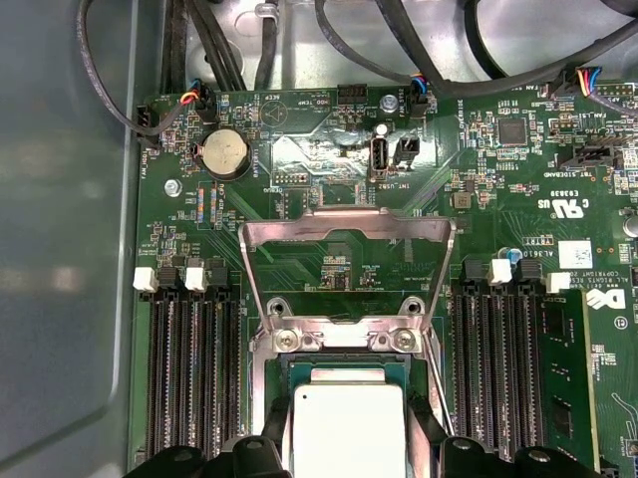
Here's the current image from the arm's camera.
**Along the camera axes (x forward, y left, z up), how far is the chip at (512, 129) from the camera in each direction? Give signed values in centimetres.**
(16.7, -8.3, 4.9)

